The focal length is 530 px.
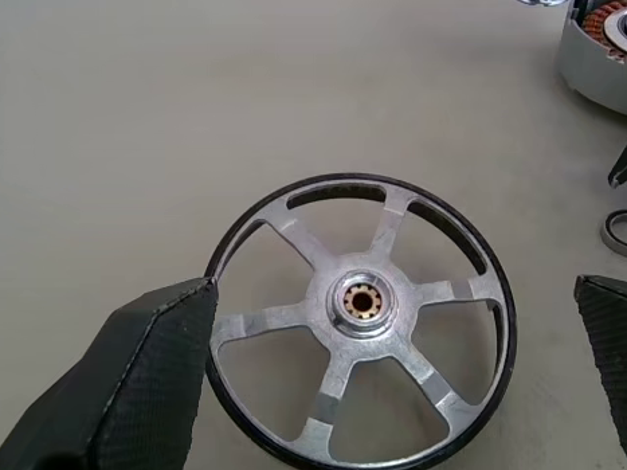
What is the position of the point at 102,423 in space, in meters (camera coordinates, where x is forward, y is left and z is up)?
(0.057, 0.022, -0.020)

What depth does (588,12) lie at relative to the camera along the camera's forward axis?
0.663 ft

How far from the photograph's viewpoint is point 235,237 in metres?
0.12

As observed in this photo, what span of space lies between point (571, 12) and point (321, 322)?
0.540ft

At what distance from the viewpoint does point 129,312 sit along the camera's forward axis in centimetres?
7.5

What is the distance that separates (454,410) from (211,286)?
5.2 cm

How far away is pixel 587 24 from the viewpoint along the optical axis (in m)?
0.20

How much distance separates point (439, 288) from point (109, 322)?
65 millimetres

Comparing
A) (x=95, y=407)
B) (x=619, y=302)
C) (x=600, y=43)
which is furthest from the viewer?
(x=600, y=43)

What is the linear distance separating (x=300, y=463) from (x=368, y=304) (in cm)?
3.4

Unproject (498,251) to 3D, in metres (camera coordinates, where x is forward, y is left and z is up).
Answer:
(0.141, -0.050, -0.005)

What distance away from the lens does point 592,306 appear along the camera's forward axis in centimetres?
9.0

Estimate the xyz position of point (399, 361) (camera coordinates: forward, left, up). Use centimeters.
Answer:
(10.3, -1.7, -2.5)

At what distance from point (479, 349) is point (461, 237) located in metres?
0.03

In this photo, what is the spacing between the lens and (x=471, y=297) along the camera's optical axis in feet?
0.36

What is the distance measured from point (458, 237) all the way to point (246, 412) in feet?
0.20

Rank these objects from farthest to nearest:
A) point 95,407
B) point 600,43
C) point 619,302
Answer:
point 600,43
point 619,302
point 95,407

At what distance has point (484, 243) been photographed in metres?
0.12

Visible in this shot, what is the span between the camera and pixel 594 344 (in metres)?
0.09

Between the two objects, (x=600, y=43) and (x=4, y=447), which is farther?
(x=600, y=43)

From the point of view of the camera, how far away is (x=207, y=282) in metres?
0.09

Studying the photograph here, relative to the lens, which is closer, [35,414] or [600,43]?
[35,414]
